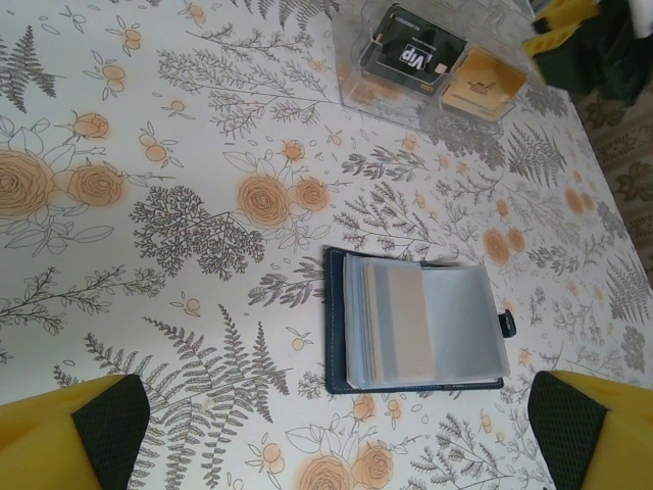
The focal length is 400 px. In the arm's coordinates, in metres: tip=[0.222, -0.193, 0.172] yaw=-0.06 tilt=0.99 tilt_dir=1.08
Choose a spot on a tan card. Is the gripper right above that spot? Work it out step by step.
Tan card: at (485, 86)
Spot straight below the gripper: (183, 407)
Error right in the picture ≈ 0.245 m
Error up in the picture ≈ 0.304 m
Picture right, in the arm's axes = (cos(yaw), sin(yaw)) = (cos(-0.06), sin(-0.06)) = (0.998, -0.060)
Picture up, in the arm's axes = (-sin(yaw), cos(yaw)) = (0.060, 0.998)
Move = error right × picture right + error up × picture up = 0.245 × (0.998, -0.060) + 0.304 × (0.060, 0.998) = (0.263, 0.289) m
New position = tip + move = (0.222, -0.193) + (0.263, 0.289) = (0.485, 0.096) m
Length of the move = √(0.263² + 0.289²) = 0.391 m
Lined up (within 0.02 m)? 0.391 ≥ 0.02, so no
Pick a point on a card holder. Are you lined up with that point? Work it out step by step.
Card holder: at (418, 322)
Spot straight below the gripper: (183, 407)
Error right in the picture ≈ 0.167 m
Error up in the picture ≈ 0.062 m
Picture right, in the arm's axes = (cos(yaw), sin(yaw)) = (cos(-0.06), sin(-0.06)) = (0.998, -0.060)
Picture up, in the arm's axes = (-sin(yaw), cos(yaw)) = (0.060, 0.998)
Move = error right × picture right + error up × picture up = 0.167 × (0.998, -0.060) + 0.062 × (0.060, 0.998) = (0.170, 0.052) m
New position = tip + move = (0.222, -0.193) + (0.170, 0.052) = (0.392, -0.141) m
Length of the move = √(0.170² + 0.052²) = 0.178 m
Lined up (within 0.02 m)? 0.178 ≥ 0.02, so no
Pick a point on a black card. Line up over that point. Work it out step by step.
Black card: at (413, 57)
Spot straight below the gripper: (183, 407)
Error right in the picture ≈ 0.152 m
Error up in the picture ≈ 0.295 m
Picture right, in the arm's axes = (cos(yaw), sin(yaw)) = (cos(-0.06), sin(-0.06)) = (0.998, -0.060)
Picture up, in the arm's axes = (-sin(yaw), cos(yaw)) = (0.060, 0.998)
Move = error right × picture right + error up × picture up = 0.152 × (0.998, -0.060) + 0.295 × (0.060, 0.998) = (0.169, 0.285) m
New position = tip + move = (0.222, -0.193) + (0.169, 0.285) = (0.391, 0.092) m
Length of the move = √(0.169² + 0.285²) = 0.331 m
Lined up before moving (within 0.02 m)? 0.331 ≥ 0.02, so no
